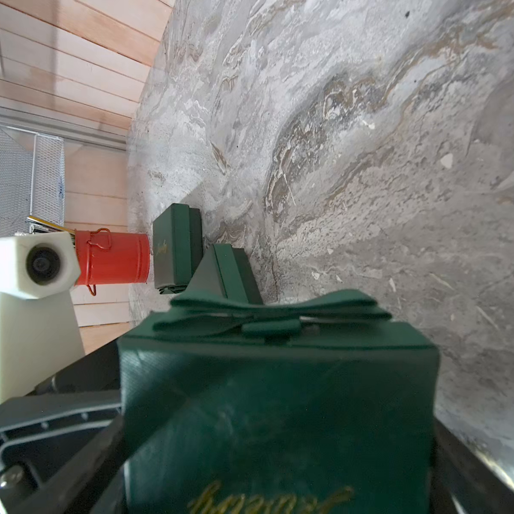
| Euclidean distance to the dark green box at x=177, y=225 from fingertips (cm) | 26.3 |
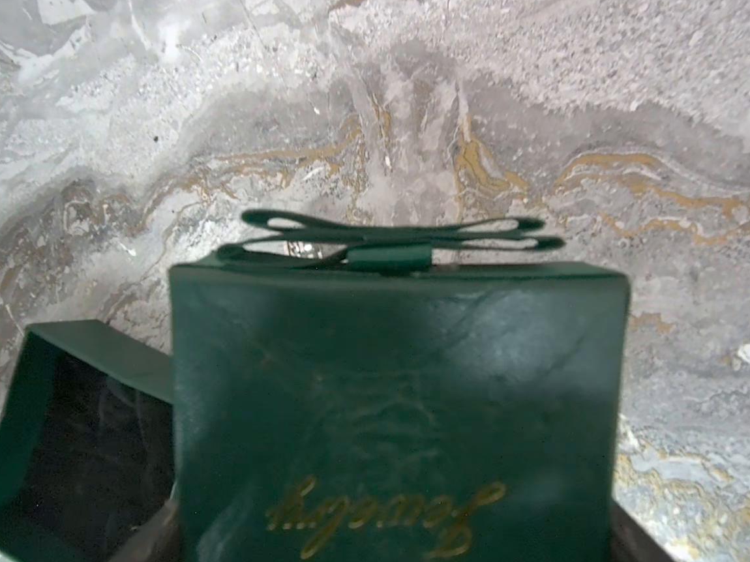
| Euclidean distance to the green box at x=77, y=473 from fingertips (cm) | 16.3 |
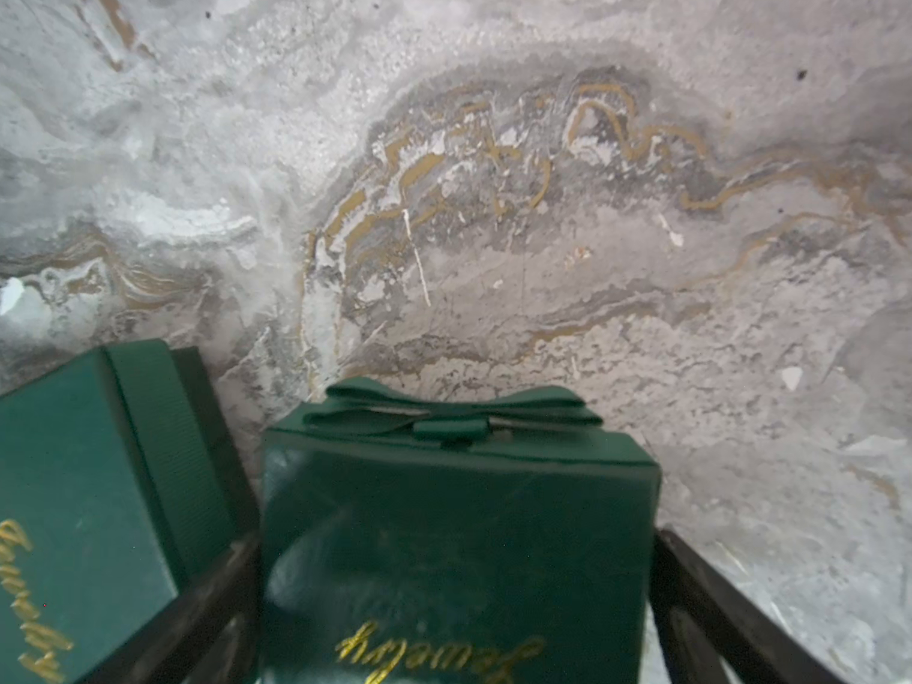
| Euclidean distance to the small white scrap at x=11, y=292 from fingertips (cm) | 16.6 |
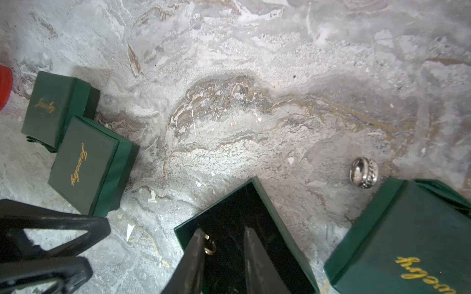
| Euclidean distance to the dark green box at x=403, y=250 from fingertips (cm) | 12.1 |
